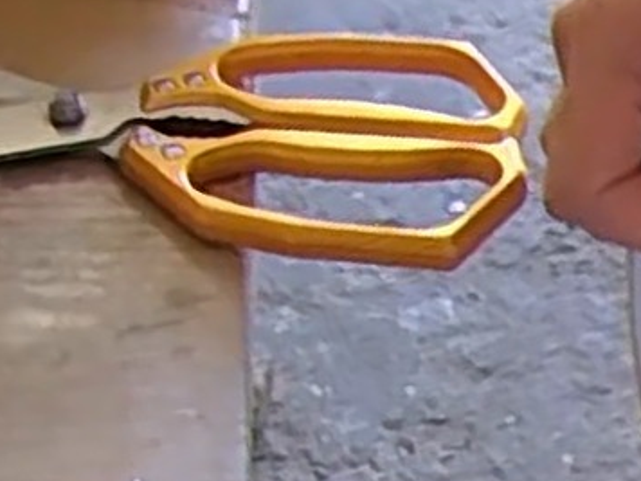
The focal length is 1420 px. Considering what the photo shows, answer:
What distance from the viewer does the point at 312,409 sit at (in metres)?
1.375

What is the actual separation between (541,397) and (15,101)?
3.360ft

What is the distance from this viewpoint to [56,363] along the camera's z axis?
14.30 inches

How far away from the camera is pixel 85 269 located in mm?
386

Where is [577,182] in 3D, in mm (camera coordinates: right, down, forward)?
(59, -13, 327)

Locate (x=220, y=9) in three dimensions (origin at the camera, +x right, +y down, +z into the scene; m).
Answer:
(-0.034, -0.078, 0.478)

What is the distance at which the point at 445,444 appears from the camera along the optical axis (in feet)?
4.434

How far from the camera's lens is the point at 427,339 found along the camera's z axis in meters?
1.433

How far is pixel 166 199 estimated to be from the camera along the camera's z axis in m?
0.399

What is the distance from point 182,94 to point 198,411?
0.114 m

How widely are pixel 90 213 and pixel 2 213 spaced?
0.025 metres

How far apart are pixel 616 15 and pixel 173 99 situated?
5.97 inches

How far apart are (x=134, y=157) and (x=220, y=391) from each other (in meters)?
0.085

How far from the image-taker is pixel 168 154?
1.336ft

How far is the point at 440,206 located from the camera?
1.607 metres

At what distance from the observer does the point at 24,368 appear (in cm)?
36.1

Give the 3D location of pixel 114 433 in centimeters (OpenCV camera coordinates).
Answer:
(-5.0, 4.7, 34.7)
